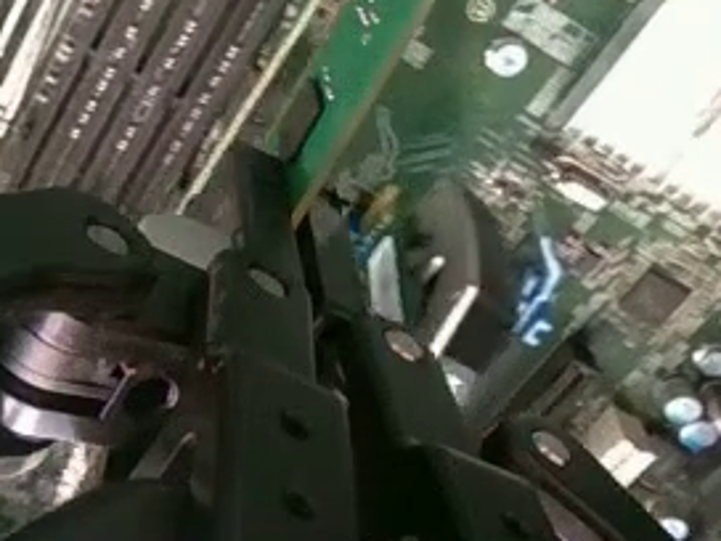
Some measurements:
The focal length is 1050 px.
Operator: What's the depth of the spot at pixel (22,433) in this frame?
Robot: approximately 10.8 cm
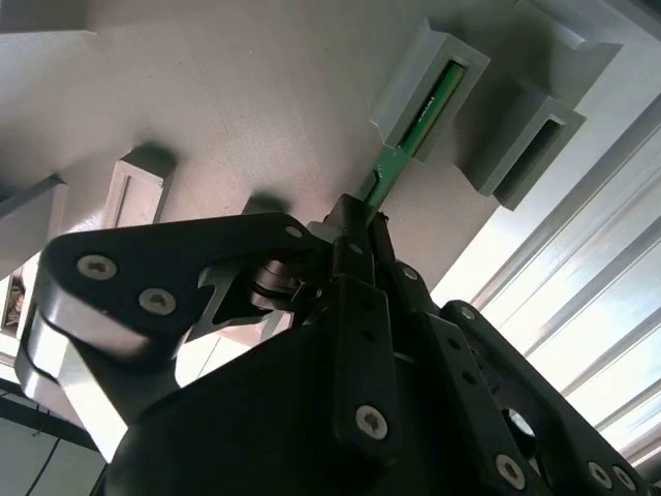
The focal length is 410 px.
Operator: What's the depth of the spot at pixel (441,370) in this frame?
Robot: approximately 8.5 cm
